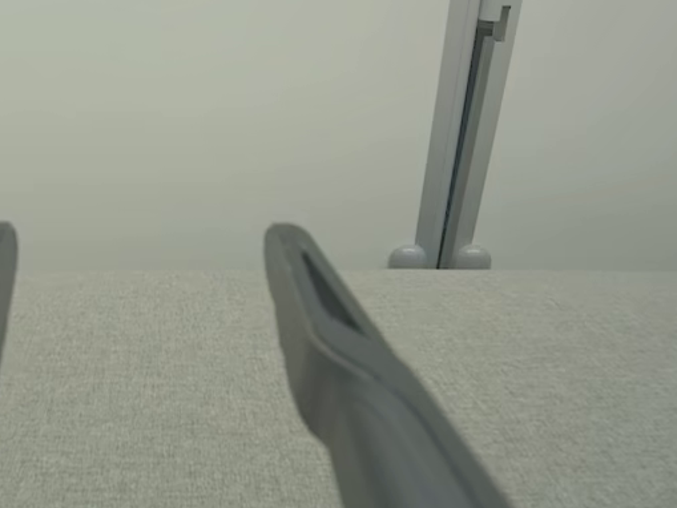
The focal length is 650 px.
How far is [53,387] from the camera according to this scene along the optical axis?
1.052 ft

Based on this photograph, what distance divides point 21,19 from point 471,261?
0.576m

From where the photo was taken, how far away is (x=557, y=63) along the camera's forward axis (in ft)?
2.434

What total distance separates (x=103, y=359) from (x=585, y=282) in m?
0.315

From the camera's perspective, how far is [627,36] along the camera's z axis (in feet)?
2.434

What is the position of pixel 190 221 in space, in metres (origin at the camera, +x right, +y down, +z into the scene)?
(-0.167, -0.037, 0.754)

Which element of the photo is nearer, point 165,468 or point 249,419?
point 165,468

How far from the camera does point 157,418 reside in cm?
31.0

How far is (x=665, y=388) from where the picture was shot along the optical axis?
1.240 feet

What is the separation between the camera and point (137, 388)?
1.080ft

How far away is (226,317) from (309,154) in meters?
0.368

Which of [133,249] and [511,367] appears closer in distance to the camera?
[511,367]

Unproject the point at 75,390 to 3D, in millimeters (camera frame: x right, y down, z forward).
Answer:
(-131, 71, 321)

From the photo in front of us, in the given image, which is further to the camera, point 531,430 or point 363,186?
point 363,186

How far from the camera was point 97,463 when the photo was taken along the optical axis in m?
0.280

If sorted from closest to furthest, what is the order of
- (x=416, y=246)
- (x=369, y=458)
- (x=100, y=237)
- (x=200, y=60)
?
(x=369, y=458)
(x=200, y=60)
(x=100, y=237)
(x=416, y=246)

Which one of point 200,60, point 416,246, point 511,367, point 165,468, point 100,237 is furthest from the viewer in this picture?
point 416,246

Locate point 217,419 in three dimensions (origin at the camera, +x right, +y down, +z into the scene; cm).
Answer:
(-5.6, 7.9, 31.6)

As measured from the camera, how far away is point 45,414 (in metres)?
0.303

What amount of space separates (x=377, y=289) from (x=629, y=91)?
0.461 meters

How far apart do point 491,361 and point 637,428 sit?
0.069m

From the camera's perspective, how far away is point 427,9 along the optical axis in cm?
69.0

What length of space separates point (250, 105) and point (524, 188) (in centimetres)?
32.2
